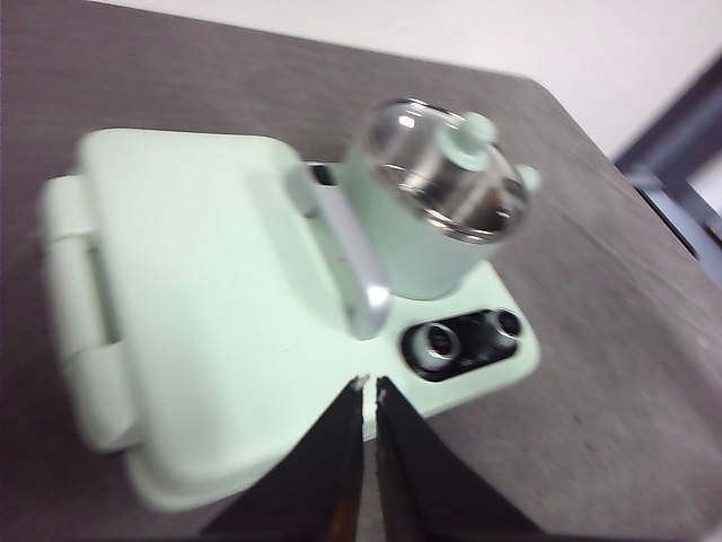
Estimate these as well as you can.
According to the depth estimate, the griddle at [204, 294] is 31.4 cm from the camera.
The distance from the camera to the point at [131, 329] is 28.4 cm.
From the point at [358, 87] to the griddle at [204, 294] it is 50.4 cm.
